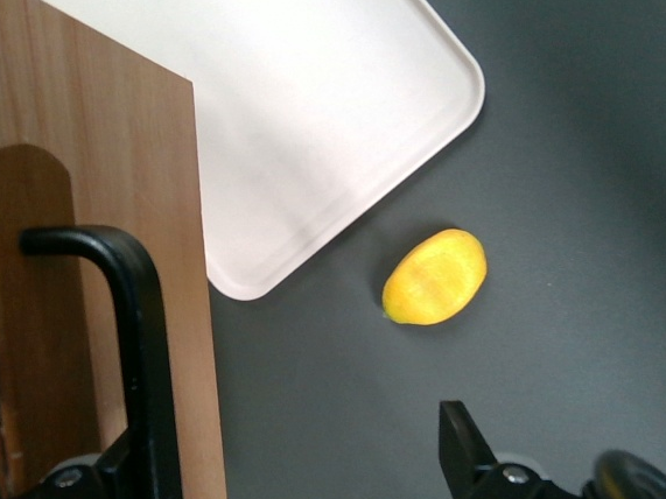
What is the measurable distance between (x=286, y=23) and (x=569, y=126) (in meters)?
0.230

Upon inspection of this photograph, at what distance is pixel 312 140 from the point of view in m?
0.363

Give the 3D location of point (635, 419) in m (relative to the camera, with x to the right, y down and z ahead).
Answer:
(0.235, 0.132, 0.345)

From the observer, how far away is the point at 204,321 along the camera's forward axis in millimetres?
204

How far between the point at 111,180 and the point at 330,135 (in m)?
0.228

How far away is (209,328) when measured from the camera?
0.206m

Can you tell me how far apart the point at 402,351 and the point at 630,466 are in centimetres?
28.2

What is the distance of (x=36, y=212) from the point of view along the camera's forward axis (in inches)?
4.95

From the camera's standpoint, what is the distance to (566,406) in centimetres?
35.4

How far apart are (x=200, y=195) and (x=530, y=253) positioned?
0.835 feet

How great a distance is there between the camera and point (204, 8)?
36.6cm

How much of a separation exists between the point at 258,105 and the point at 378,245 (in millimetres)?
151

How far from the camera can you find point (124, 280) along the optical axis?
11.0 centimetres

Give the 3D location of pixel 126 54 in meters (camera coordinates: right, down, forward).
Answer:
(-0.077, -0.073, 0.167)

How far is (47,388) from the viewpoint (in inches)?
4.94

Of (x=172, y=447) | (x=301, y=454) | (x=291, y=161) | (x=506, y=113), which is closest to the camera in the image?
(x=172, y=447)

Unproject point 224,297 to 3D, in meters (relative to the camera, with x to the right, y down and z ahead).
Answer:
(-0.096, 0.043, 0.397)

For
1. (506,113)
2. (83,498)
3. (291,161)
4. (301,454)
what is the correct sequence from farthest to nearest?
(301,454) → (291,161) → (506,113) → (83,498)

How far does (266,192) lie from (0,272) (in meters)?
0.268

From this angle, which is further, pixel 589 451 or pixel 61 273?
pixel 589 451

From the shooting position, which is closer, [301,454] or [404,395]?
[404,395]

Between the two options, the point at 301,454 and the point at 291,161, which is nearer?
the point at 291,161

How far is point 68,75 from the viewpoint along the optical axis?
140 millimetres
